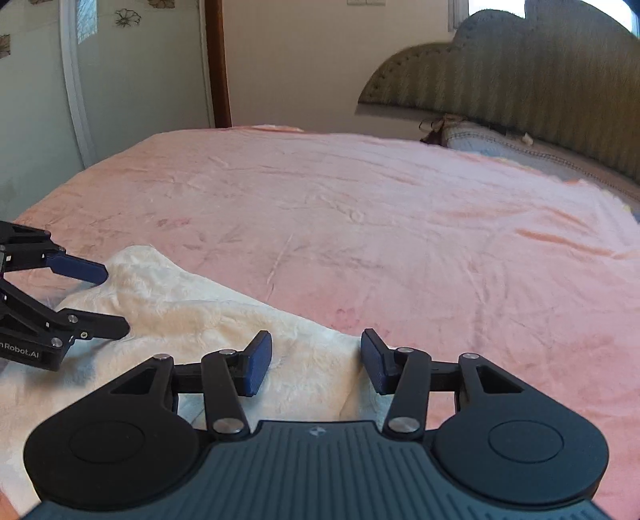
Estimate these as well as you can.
**Estimate the camera's range to the spot at (105, 244).**
It's 284 mm away.

**I'd like to know the distance between the spot at (419, 304) and the spot at (242, 453).**
About 185 mm apart.

**I need to know which is nearer the camera, the spot at (350, 165) or the spot at (383, 19).**
The spot at (350, 165), it seems.

**Which is at a greater distance from the camera, the spot at (242, 453) or the spot at (108, 324)?**
Farther: the spot at (108, 324)

**How far do you reckon the spot at (108, 324) is from the spot at (383, 19)?**
They're about 1298 mm apart.

**Estimate depth: the spot at (181, 163).**
457 mm from the camera.

**Tell me the distance between the camera and the spot at (419, 304).**
211 mm from the camera.

